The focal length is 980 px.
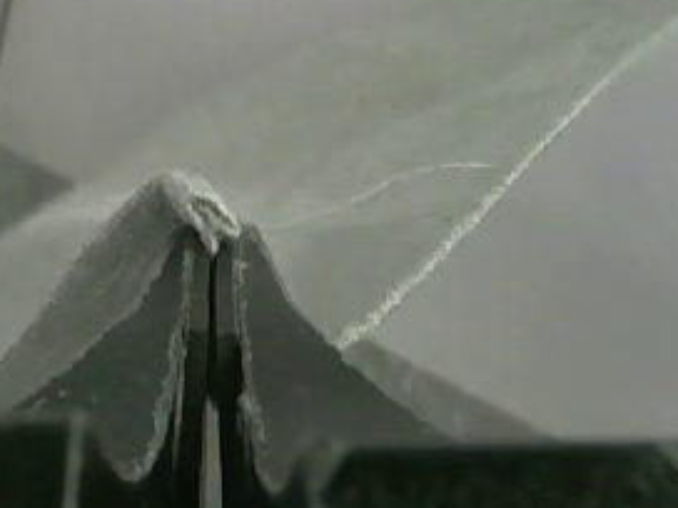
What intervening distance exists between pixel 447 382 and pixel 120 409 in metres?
0.82

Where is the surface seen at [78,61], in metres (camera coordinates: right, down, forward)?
(-0.231, -0.171, 0.838)

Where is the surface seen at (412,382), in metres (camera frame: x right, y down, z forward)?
(0.060, 0.107, 0.865)

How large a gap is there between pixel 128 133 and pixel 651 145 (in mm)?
437

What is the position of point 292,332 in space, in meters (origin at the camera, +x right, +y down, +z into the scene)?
(-0.005, 0.008, 0.102)

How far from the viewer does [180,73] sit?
2.678ft

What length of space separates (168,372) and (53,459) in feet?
0.18

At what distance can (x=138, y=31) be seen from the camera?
80.4cm

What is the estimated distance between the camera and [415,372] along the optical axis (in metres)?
0.87

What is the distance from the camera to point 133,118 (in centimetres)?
85.4

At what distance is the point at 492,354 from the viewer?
34.59 inches

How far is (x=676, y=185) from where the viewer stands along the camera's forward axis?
0.75 meters

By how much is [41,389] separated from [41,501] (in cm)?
5.5

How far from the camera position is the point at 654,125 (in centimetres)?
72.6

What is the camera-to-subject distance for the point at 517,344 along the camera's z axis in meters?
0.87

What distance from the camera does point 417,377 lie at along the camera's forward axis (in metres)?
0.87
